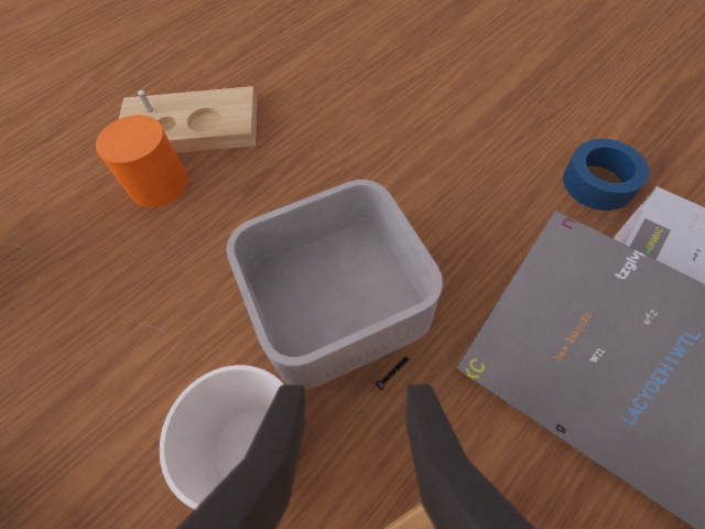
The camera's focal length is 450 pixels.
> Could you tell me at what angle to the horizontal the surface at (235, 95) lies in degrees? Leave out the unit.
0
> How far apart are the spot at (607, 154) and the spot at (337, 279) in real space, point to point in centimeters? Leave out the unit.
21.1
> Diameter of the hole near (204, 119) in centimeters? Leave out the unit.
2.7
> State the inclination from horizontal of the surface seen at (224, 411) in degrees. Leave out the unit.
74
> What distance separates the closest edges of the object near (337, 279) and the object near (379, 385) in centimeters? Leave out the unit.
0.7
